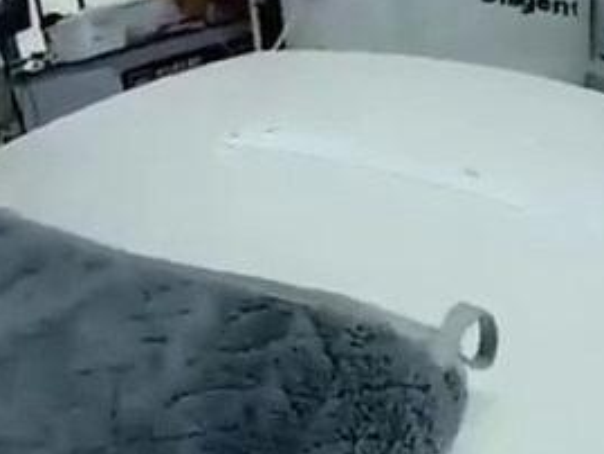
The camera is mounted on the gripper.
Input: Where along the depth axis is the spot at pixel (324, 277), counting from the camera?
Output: about 9.8 in
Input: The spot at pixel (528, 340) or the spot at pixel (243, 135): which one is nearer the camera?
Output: the spot at pixel (528, 340)
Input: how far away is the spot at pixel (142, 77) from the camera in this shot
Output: about 85.9 in
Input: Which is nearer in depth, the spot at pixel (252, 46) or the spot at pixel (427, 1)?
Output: the spot at pixel (427, 1)
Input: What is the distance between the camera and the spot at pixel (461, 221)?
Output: about 11.5 in
